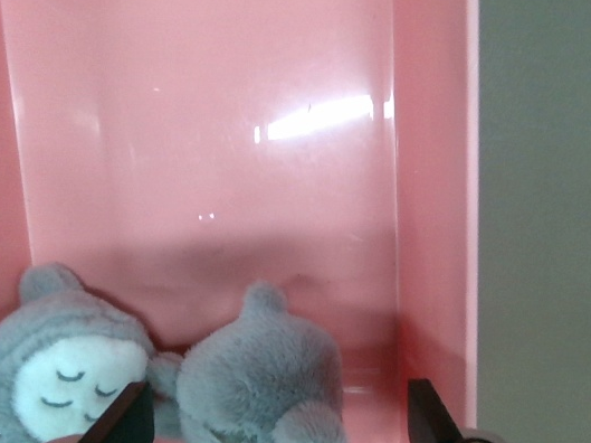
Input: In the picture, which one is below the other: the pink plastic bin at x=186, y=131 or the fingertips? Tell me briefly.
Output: The fingertips appear below the pink plastic bin at x=186, y=131 in the picture.
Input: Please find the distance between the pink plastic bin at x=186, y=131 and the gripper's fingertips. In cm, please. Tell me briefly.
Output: The separation between the fingertips and the pink plastic bin at x=186, y=131 measures 15.2 centimeters.
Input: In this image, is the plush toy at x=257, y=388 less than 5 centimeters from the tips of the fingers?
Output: Yes
